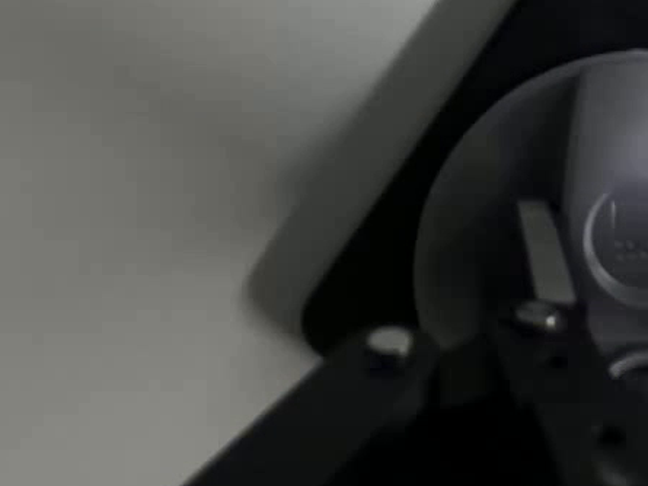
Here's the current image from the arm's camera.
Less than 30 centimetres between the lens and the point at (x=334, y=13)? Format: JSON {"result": true}
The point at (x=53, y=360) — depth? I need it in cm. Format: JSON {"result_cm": 18.9}
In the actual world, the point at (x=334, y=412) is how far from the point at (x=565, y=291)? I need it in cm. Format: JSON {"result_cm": 4.0}
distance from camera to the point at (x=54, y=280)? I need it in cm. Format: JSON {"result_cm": 18.6}
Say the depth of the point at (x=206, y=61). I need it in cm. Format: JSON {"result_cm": 17.3}
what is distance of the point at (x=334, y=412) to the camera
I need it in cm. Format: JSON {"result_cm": 11.0}
